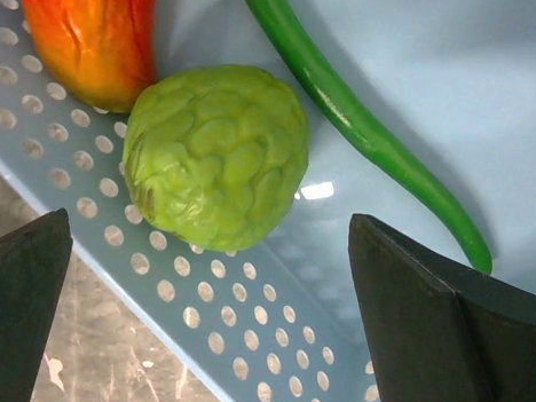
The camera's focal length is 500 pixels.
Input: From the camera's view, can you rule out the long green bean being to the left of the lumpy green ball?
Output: yes
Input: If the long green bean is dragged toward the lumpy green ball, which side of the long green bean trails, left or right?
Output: right
